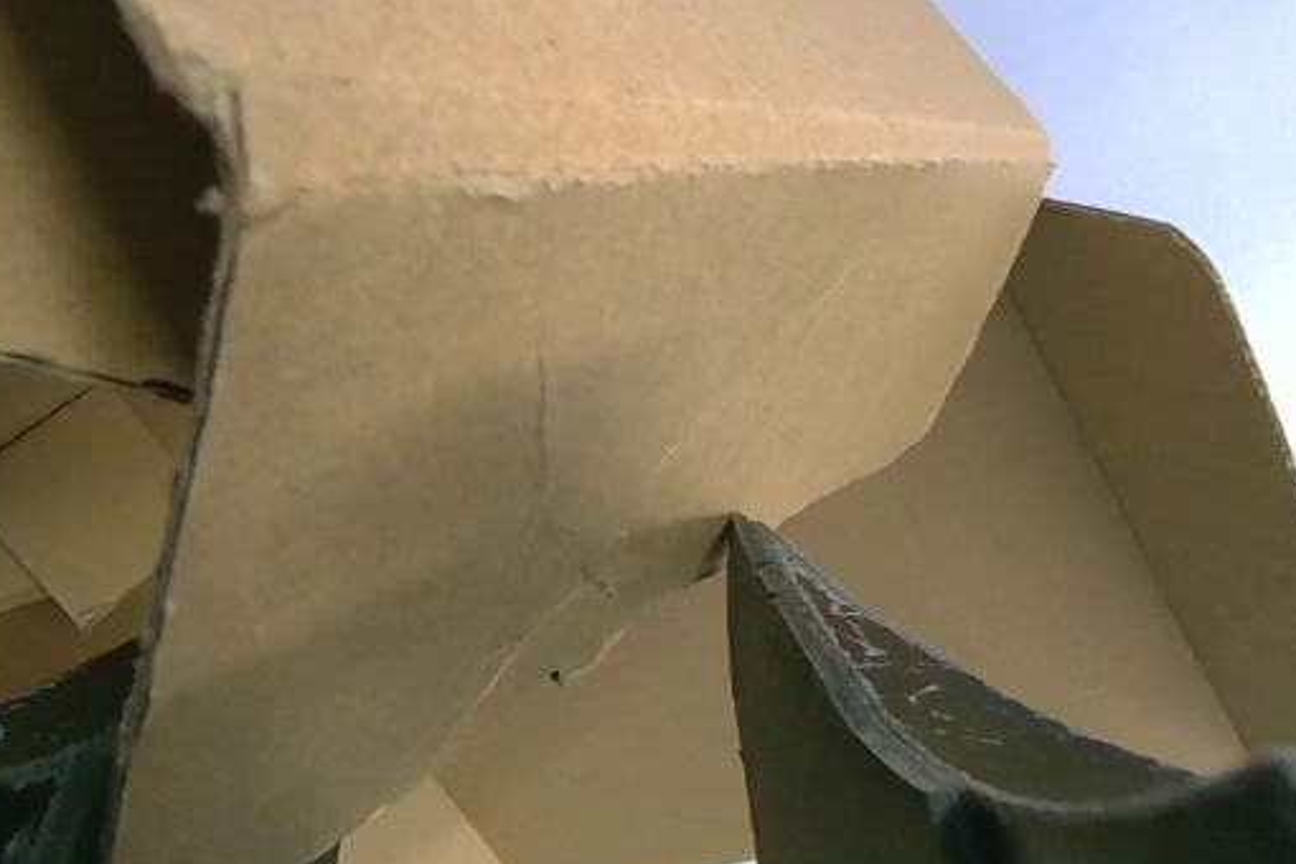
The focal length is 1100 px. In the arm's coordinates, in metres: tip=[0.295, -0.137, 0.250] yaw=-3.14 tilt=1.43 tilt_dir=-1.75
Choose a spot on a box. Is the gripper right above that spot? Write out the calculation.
Box: at (611, 161)
Going straight down, the gripper lands at: (552, 537)
Gap right in the image ≈ -0.058 m, after correcting for the viewing angle (in raw pixels, the point is right of the landing spot)
Gap up in the image ≈ 0.001 m
Image right, in the arm's axes = (cos(yaw), sin(yaw)) = (cos(-3.14), sin(-3.14)) = (-1.000, -0.002)
Image up, in the arm's axes = (-sin(yaw), cos(yaw)) = (0.002, -1.000)
Move = gap right * image right + gap up * image up = -0.058 * (-1.000, -0.002) + 0.001 * (0.002, -1.000) = (0.058, -0.001) m
Target = tip + move = (0.295, -0.137) + (0.058, -0.001) = (0.353, -0.138) m
Length of the move = sqrt(0.058^2 + (-0.001)^2) = 0.058 m
Lined up (within 0.02 m)? 0.058 >= 0.02, so no
